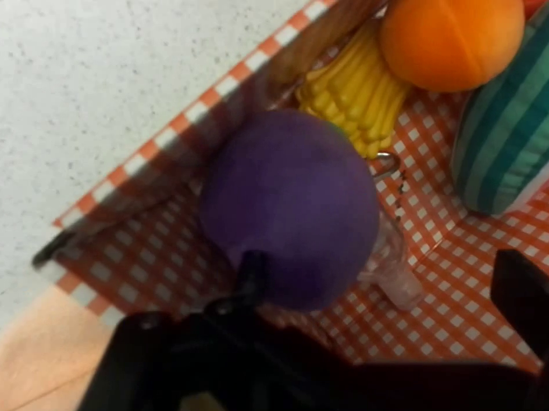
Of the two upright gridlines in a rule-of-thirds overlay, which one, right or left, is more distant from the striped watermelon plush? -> left
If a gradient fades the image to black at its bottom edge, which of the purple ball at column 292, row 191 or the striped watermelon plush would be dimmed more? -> the purple ball
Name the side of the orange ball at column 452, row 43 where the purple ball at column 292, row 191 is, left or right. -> left
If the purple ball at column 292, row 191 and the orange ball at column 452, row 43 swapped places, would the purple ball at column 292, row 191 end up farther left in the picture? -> no
